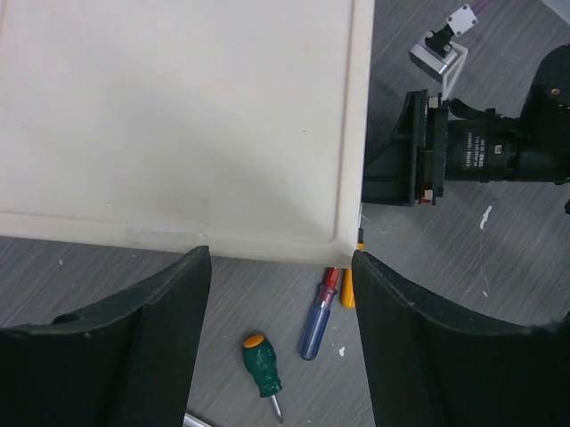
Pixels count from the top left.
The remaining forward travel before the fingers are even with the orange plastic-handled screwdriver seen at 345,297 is 0.092 meters.
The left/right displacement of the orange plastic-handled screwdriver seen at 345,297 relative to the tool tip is 0.067 meters right.
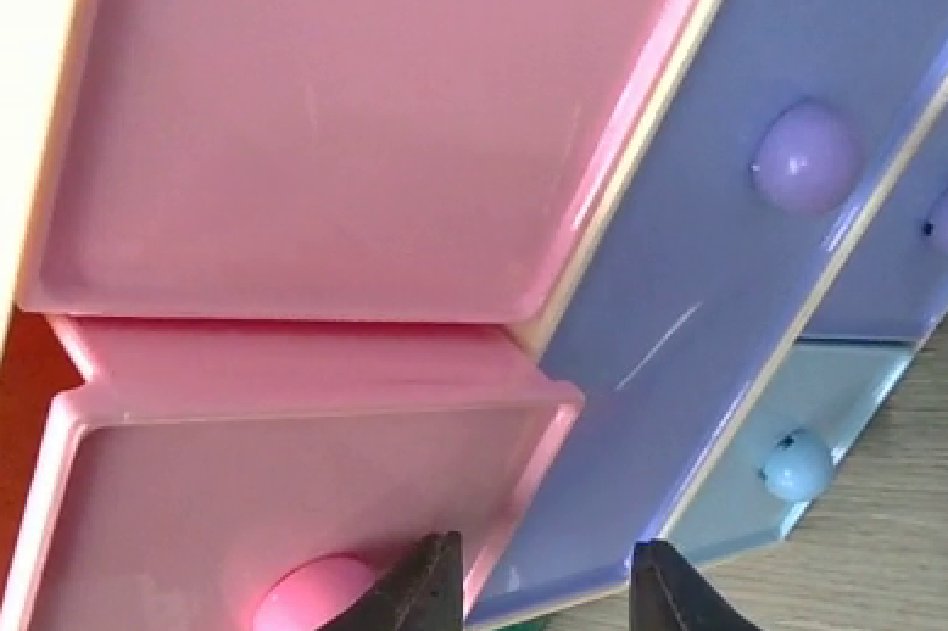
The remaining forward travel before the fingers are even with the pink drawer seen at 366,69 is 0.014 meters.
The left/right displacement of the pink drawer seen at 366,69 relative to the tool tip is 0.018 meters left.
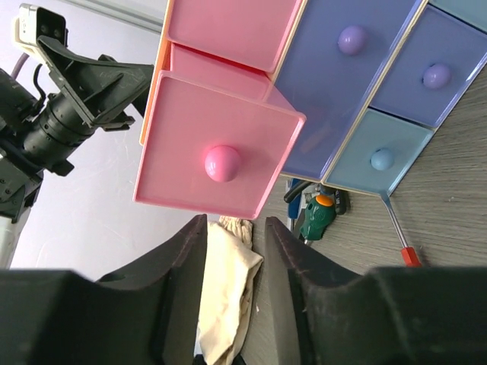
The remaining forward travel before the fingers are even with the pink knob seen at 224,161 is 0.025 meters.
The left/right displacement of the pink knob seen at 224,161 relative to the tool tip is 0.006 meters left.
